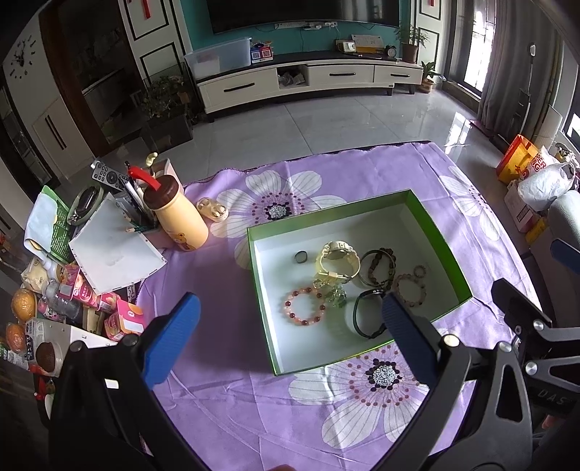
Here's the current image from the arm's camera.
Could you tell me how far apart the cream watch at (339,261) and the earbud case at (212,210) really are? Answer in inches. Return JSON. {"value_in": 10.1}
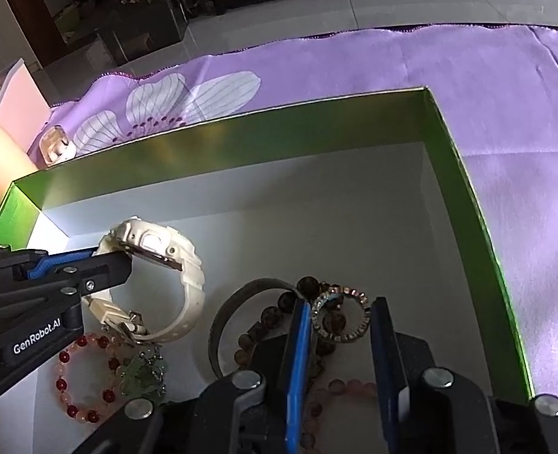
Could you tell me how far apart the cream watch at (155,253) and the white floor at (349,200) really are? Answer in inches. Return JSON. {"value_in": 4.5}
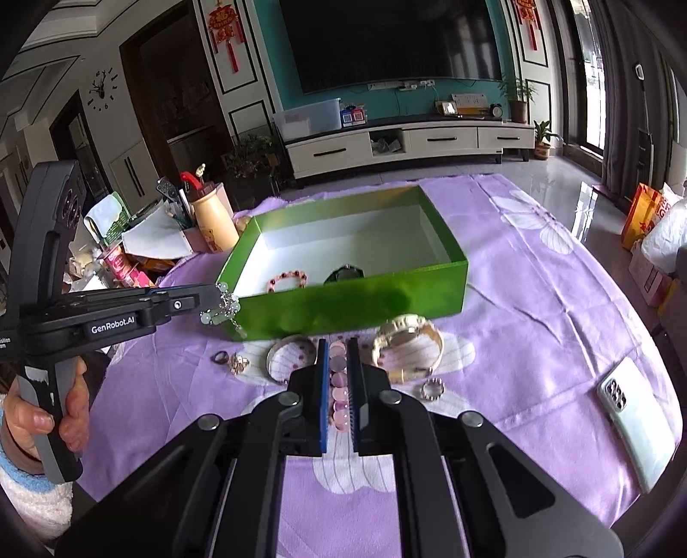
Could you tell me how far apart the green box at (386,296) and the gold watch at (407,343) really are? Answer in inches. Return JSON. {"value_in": 2.2}
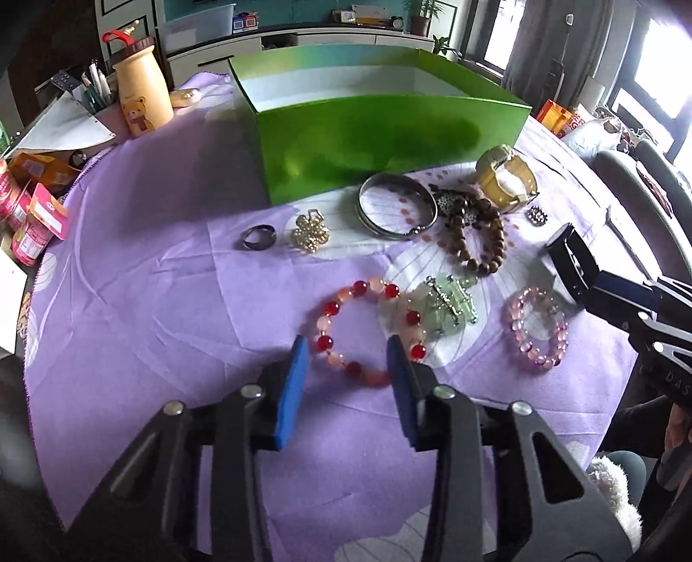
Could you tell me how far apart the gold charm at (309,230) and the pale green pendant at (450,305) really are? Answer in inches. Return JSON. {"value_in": 3.6}
